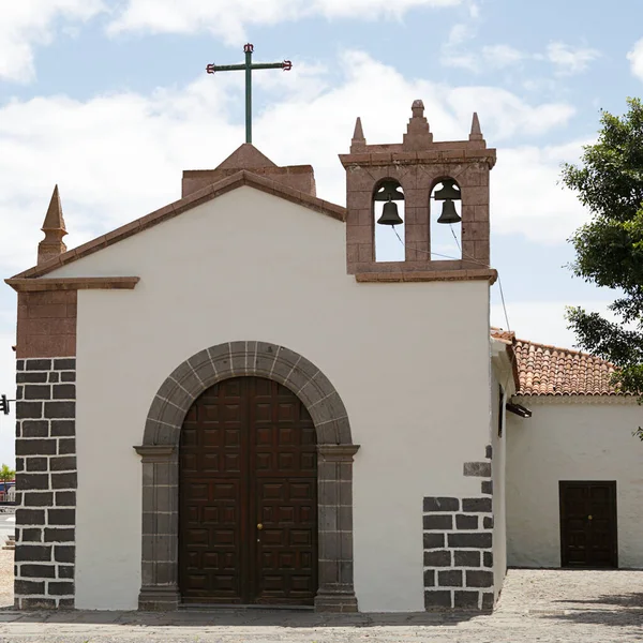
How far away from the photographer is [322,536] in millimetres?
11555

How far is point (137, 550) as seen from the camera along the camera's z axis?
464 inches

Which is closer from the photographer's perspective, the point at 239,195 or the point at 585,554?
the point at 239,195

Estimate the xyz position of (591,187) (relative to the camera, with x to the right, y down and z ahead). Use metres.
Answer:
(3.48, -1.74, 14.32)

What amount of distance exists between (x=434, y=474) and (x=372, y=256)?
7.84ft

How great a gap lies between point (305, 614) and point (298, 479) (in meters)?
1.40

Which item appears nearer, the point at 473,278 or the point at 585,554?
the point at 473,278

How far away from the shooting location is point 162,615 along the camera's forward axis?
37.3 ft

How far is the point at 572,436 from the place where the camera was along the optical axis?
776 inches

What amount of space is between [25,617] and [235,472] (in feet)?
8.50

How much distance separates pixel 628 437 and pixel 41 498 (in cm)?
1130

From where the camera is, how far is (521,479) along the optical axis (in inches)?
779

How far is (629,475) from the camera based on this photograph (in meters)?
19.4

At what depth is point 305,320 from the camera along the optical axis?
1189 centimetres

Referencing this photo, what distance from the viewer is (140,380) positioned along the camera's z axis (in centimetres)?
1202

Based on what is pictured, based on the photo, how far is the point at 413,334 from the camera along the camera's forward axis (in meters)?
11.7

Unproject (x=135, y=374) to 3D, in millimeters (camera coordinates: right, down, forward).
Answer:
(-2017, 576, 12039)

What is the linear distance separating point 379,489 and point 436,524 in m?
0.69

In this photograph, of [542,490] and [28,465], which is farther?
[542,490]

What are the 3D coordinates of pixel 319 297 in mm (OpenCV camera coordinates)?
(-17, -259, 11914)

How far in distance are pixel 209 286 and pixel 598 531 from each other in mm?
10456
